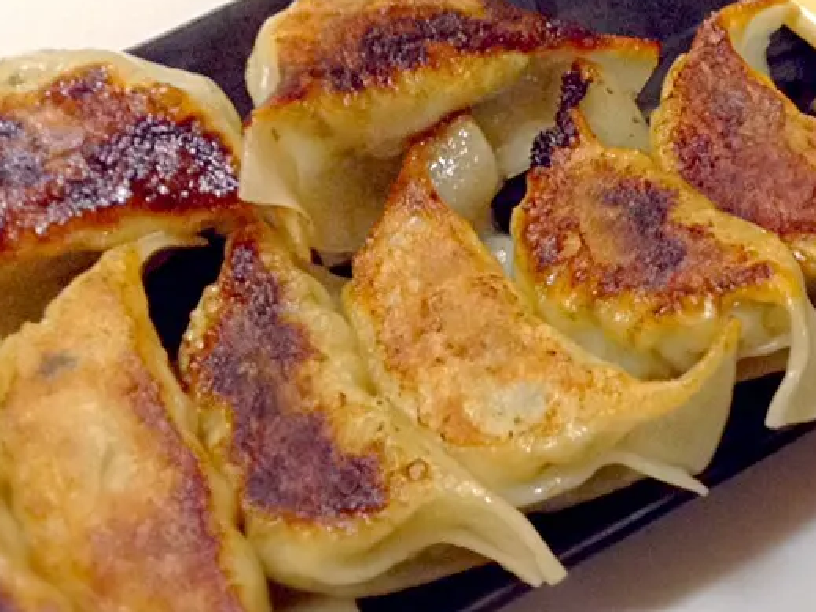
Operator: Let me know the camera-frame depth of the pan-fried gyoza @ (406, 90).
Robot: Around 15.8 in.
